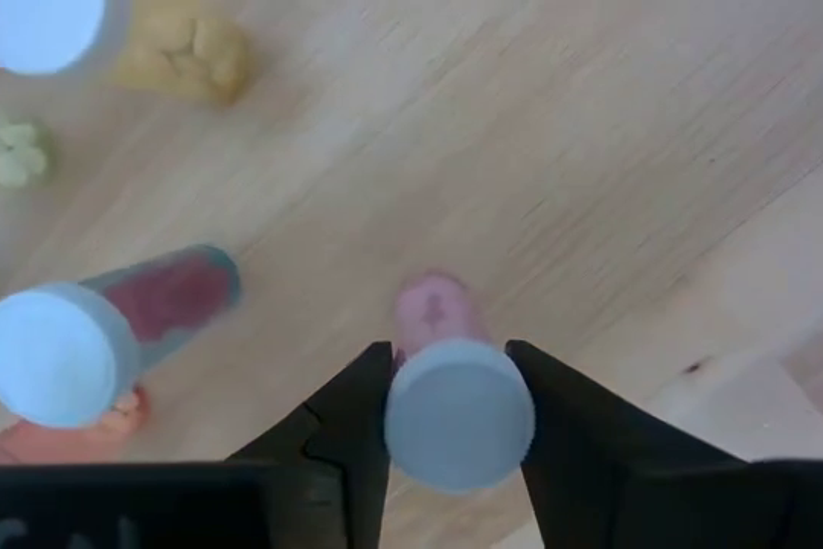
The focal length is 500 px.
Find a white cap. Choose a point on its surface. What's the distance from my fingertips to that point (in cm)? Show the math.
Where the fingertips would meet: pixel (448, 365), depth ≈ 11.0 cm
White cap: pixel (57, 343), depth ≈ 8.6 cm
Ahead = object depth - fingertip depth = 8.6 - 11.0 = -2.4 cm
Right of the fingertips ≈ -7.1 cm
Down from the fingertips ≈ -0.8 cm
Total distance = √(ahead² + right² + down²) = √((-2.4)² + (-7.1)² + (-0.8)²) = 7.5 cm
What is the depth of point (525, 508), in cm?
20.9
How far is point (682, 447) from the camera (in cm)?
6.2
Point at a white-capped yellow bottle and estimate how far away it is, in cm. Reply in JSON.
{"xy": [162, 44], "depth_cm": 11.4}
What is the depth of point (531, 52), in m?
0.13
